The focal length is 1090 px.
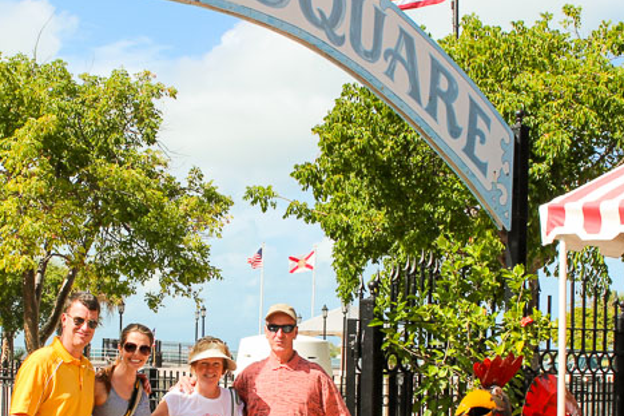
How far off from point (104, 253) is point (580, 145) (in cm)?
1021

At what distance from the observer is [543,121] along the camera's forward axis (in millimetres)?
14537

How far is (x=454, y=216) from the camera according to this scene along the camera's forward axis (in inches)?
586

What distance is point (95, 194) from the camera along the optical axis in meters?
20.7

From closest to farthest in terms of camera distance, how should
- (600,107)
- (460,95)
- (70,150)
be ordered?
(460,95)
(600,107)
(70,150)

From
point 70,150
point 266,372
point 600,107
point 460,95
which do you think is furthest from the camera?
point 70,150

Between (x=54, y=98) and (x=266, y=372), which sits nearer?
(x=266, y=372)

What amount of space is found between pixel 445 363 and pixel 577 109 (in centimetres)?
814

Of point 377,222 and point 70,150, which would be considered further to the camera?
point 70,150

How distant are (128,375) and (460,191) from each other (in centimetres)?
952

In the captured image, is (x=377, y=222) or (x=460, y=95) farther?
(x=377, y=222)

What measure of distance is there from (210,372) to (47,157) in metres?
14.6

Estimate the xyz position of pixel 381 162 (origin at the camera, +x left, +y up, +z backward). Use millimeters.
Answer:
(-950, 614, -15165)

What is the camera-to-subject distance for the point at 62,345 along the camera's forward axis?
543 centimetres

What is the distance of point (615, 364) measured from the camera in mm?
9128

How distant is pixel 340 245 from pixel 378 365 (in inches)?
356

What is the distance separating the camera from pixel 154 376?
14.7 metres

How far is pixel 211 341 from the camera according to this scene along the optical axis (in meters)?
6.13

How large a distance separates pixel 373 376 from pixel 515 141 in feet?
7.36

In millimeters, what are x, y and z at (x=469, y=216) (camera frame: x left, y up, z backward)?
(-2166, -121, -15189)

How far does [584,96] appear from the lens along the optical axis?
14774 millimetres

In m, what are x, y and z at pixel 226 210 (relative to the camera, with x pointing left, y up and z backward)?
(1.84, -0.06, -23.49)

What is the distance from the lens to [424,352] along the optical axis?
7.35 metres
